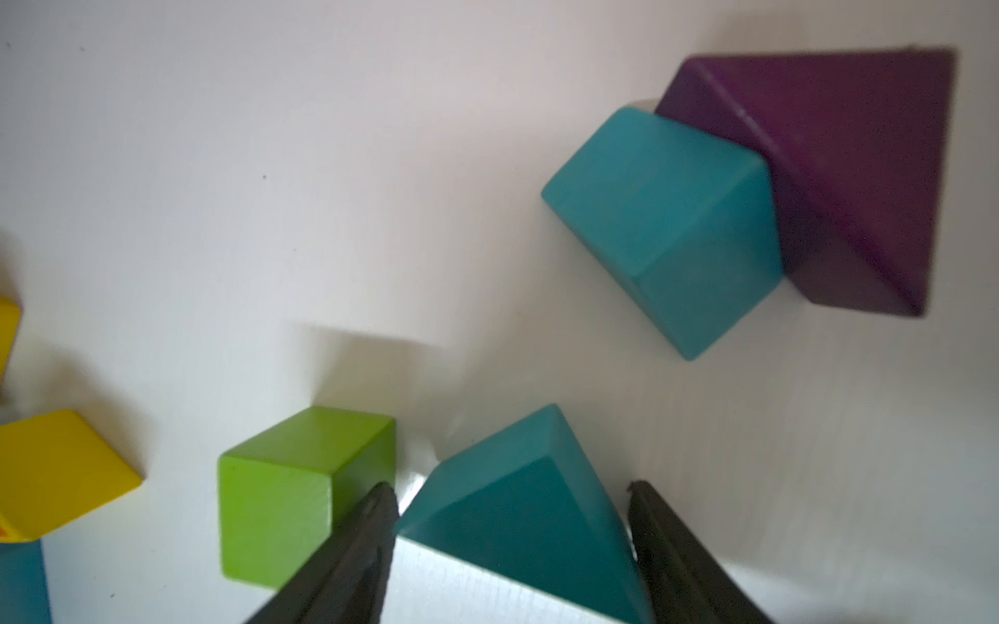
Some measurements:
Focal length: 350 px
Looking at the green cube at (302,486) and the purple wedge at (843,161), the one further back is the green cube.
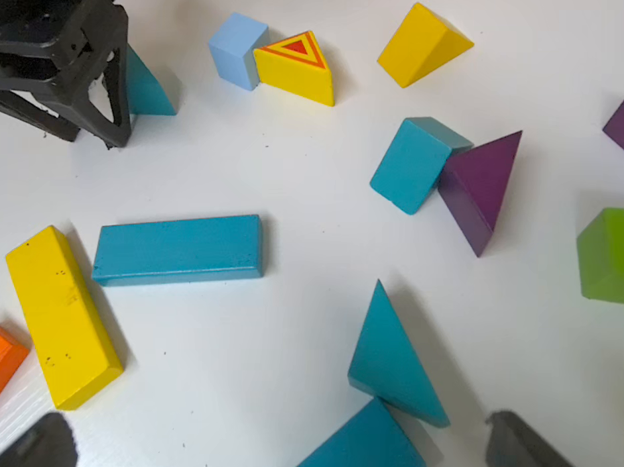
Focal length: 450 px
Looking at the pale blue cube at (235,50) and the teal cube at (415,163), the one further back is the pale blue cube.
